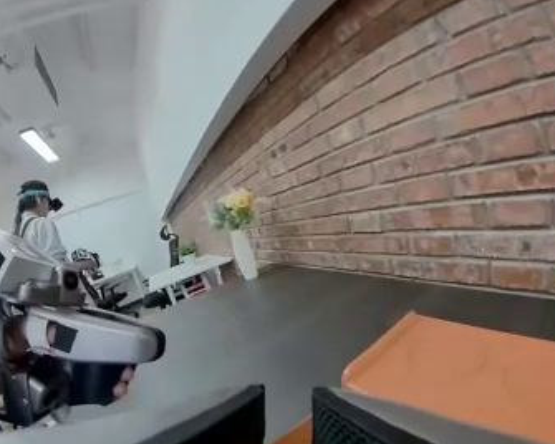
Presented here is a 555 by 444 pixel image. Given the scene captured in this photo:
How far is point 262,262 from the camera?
1.280 metres

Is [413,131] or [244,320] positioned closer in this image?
[413,131]

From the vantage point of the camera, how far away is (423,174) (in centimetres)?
46.3

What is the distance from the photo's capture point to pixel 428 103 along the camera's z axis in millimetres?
416

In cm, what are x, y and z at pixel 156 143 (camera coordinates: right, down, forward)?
(-113.3, -76.8, 226.6)

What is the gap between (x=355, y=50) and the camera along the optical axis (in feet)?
1.682

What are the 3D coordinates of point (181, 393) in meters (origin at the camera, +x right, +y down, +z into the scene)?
(-0.175, 0.294, 0.361)

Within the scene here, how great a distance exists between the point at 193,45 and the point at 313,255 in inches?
39.22

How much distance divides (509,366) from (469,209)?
0.329m

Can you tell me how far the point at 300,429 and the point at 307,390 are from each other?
0.130 m

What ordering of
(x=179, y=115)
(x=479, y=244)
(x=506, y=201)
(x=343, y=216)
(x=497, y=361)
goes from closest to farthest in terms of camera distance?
1. (x=497, y=361)
2. (x=506, y=201)
3. (x=479, y=244)
4. (x=343, y=216)
5. (x=179, y=115)

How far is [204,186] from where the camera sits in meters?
1.799

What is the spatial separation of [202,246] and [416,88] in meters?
2.243

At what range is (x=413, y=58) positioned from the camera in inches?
16.23

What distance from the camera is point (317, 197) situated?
771 millimetres

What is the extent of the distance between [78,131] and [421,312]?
448.9 centimetres

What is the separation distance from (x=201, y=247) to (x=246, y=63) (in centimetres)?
205.1

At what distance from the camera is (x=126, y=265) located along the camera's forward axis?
4.151 metres

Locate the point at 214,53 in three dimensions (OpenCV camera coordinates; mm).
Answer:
(-218, -589, 809)

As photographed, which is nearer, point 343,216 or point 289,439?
point 289,439

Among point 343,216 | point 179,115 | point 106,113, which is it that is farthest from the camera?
point 106,113

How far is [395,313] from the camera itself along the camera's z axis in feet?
1.385

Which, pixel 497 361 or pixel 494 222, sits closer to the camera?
pixel 497 361
